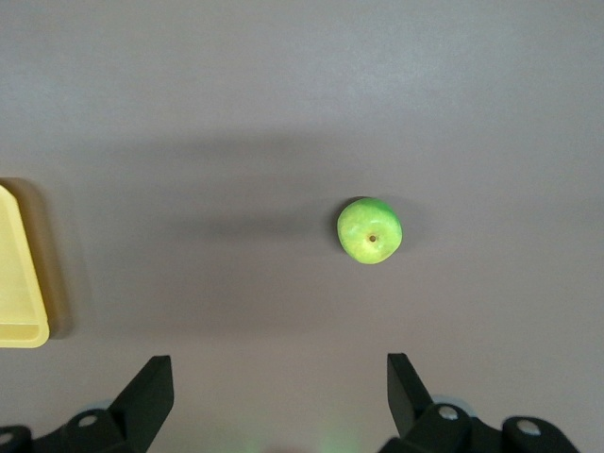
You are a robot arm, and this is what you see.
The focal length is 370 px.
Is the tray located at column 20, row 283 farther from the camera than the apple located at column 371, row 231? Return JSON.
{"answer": true}
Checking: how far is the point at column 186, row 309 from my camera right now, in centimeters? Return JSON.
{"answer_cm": 56.2}
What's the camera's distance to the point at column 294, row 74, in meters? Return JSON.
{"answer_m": 0.447}
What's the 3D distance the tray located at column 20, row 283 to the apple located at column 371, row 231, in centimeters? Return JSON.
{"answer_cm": 53.7}
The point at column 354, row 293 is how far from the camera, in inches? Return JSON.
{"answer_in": 21.3}
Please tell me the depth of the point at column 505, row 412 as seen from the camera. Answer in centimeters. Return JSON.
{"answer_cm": 60.0}
